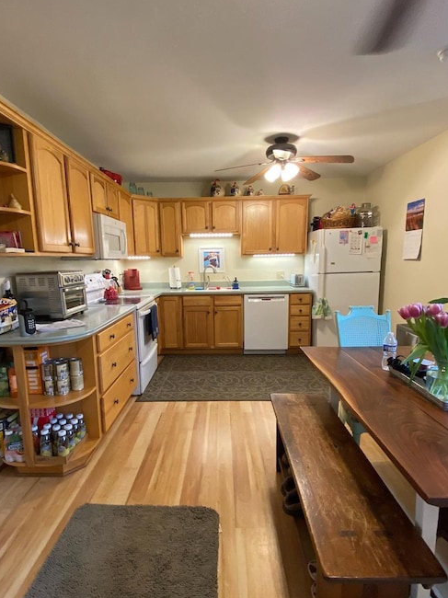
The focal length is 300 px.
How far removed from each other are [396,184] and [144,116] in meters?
2.89

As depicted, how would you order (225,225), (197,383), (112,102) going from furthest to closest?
(225,225) → (197,383) → (112,102)

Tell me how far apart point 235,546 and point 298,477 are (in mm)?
550

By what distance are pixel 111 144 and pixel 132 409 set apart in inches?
99.0

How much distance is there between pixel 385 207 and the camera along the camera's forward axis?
12.5ft

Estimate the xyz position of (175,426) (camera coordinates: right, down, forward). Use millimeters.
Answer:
(-404, 1057, 2412)

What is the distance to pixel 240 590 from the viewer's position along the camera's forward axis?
3.98 ft

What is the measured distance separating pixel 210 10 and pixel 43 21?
779 mm

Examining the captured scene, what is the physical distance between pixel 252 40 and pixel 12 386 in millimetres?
2435

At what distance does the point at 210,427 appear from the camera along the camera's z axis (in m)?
2.39

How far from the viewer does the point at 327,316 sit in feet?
12.6

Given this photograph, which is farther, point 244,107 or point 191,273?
point 191,273

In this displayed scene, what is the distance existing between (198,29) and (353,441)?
2.16 m

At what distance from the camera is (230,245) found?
447cm

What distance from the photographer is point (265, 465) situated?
1.95 metres

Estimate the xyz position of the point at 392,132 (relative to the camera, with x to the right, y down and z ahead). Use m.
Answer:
(1.53, -1.51, 2.81)

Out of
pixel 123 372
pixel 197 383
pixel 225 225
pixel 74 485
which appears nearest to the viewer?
pixel 74 485

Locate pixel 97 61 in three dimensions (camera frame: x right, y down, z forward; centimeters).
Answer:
(-71, -132, 169)

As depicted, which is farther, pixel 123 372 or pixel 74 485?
pixel 123 372

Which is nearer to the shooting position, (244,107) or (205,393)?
(244,107)

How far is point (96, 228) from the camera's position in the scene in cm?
282

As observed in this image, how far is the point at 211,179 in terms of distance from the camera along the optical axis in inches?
169

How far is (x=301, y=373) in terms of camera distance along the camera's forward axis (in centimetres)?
344
